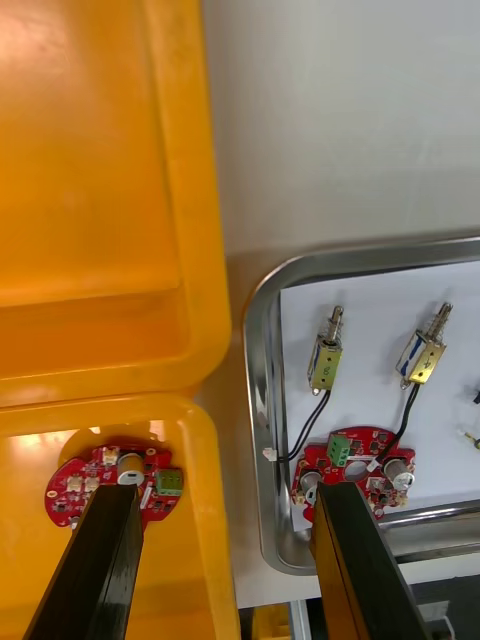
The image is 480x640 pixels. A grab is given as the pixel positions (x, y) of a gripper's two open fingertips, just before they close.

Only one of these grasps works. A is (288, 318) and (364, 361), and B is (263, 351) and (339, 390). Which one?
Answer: A

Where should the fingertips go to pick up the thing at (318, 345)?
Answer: [[297, 337], [353, 348]]

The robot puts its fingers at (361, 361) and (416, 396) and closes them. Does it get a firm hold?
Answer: No

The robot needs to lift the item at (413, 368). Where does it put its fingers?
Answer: [[368, 352], [476, 344]]

